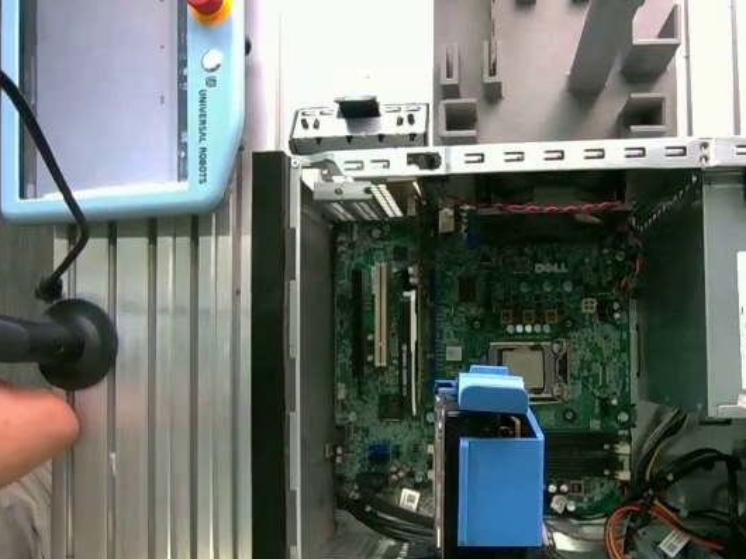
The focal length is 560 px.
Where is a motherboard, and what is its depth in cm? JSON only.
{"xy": [441, 292], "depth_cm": 46.6}
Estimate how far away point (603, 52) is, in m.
0.414
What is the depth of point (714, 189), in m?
0.315
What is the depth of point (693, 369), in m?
0.335
